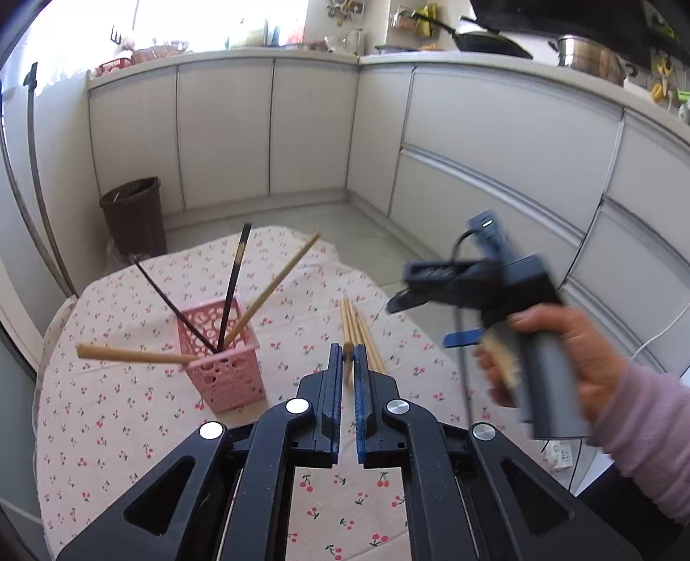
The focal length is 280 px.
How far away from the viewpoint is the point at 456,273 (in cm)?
20.4

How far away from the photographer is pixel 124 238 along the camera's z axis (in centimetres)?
73.4

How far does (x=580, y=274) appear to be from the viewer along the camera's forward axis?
0.472 metres

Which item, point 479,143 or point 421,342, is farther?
point 479,143

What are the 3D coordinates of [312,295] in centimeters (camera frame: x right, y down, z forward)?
(-5.1, 2.3, 43.3)

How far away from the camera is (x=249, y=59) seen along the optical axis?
787 millimetres

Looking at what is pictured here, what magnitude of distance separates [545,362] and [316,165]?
4.182 feet

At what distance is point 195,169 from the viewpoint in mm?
972

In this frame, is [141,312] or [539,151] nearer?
[141,312]

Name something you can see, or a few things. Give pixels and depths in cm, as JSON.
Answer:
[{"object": "pink basket", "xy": [225, 360], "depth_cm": 21.8}]

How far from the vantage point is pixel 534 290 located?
16.9 centimetres

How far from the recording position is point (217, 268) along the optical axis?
0.454 meters

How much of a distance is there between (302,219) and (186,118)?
0.699 m

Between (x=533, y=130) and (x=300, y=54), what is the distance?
3.079ft

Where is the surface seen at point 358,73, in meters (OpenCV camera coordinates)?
(0.057, -0.959, 1.015)

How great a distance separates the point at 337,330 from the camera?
0.381 meters

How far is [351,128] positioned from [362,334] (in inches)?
45.01

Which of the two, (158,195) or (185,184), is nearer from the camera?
(158,195)
